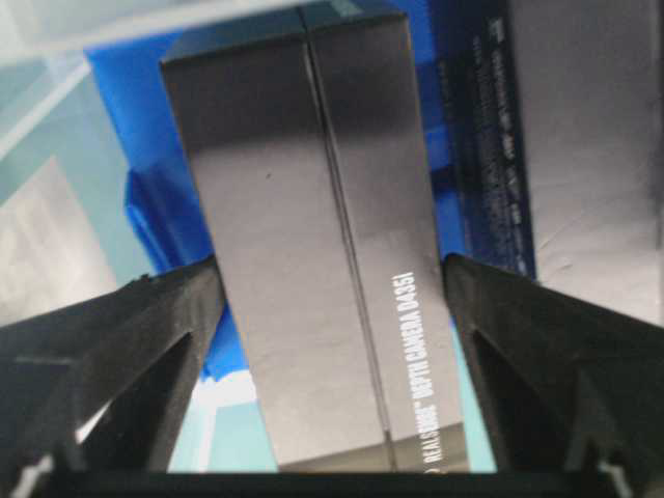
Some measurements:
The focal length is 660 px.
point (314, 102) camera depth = 13.1 cm
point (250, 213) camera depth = 14.2 cm
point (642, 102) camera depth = 13.3 cm
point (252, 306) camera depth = 15.4 cm
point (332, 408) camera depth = 16.9 cm
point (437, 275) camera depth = 15.4 cm
